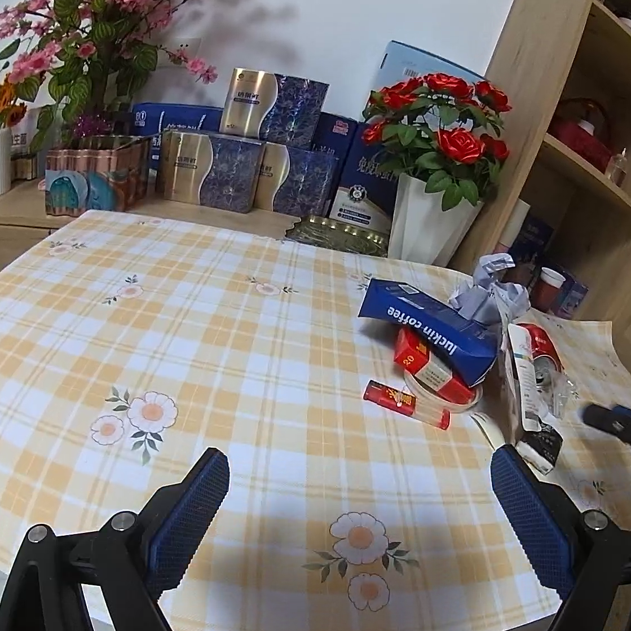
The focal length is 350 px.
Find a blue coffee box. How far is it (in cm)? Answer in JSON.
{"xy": [467, 344], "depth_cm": 31.5}
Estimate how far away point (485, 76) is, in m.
0.671
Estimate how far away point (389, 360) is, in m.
0.376
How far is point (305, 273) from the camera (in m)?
0.477
